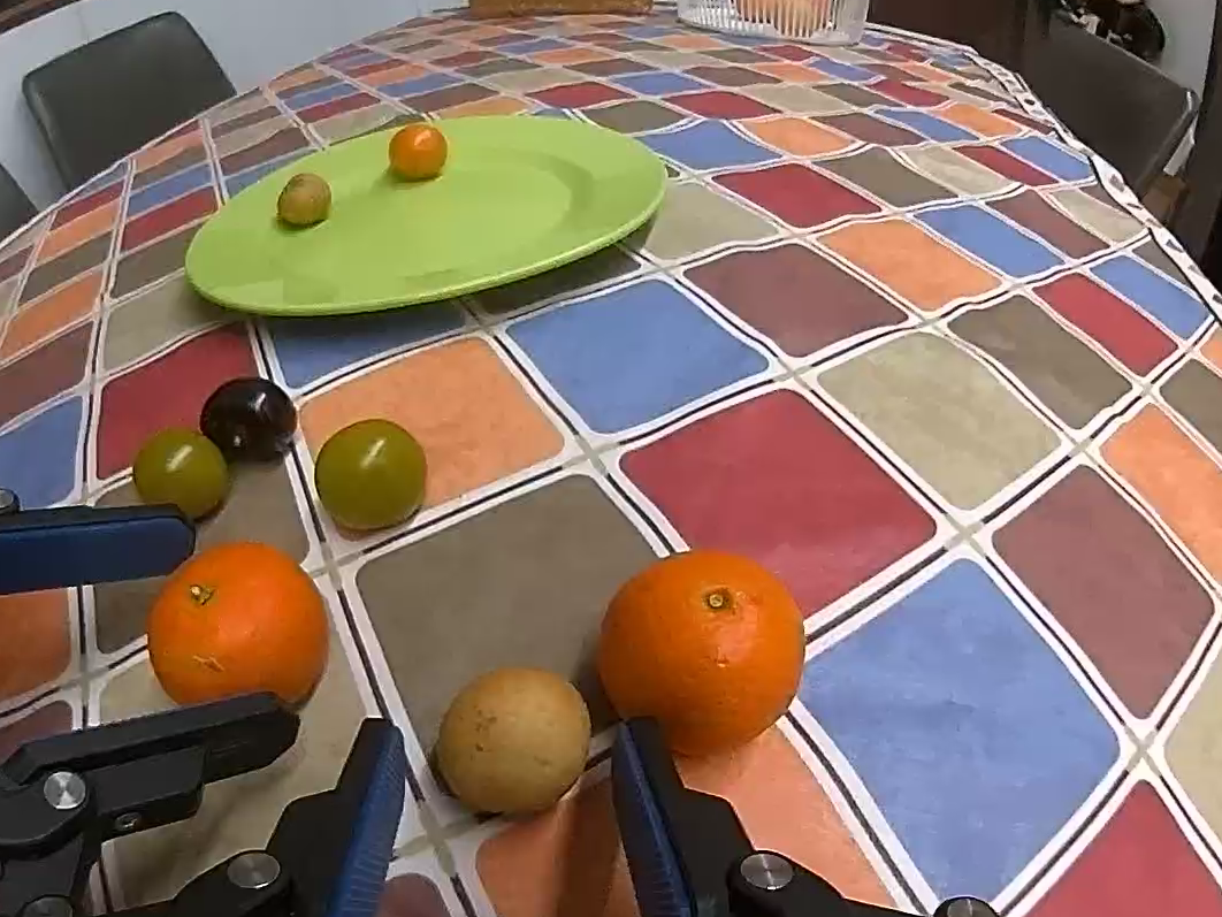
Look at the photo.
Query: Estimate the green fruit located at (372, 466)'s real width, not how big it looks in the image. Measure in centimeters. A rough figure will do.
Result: 3 cm
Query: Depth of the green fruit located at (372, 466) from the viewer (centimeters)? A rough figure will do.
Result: 17 cm
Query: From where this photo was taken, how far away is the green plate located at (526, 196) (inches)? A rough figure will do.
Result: 12 in
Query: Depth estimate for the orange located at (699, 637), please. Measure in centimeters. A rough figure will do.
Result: 12 cm
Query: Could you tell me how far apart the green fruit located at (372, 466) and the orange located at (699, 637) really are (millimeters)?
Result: 91 mm
